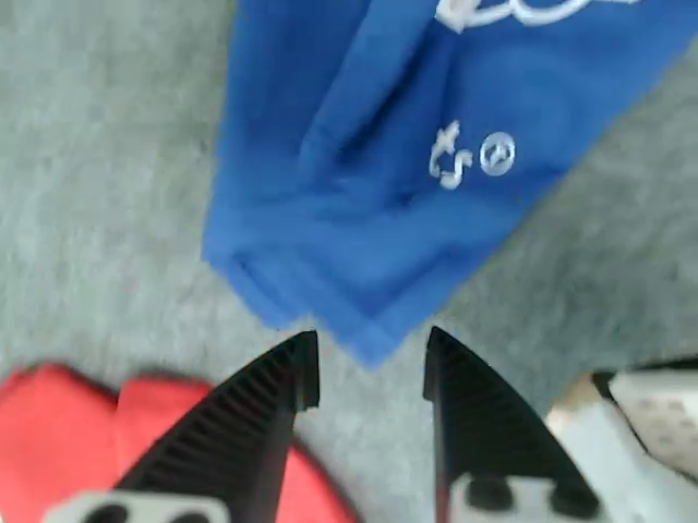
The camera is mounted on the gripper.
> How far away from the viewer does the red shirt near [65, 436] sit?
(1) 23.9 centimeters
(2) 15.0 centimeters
1
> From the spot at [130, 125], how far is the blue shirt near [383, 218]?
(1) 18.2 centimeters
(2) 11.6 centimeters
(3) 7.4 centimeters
2
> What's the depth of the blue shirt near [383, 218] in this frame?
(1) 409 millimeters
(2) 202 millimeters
2
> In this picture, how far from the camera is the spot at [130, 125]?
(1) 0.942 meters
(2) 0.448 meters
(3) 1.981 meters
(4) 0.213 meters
4
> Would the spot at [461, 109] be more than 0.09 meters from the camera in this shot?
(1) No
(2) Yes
2
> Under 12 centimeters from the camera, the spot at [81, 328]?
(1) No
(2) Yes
1
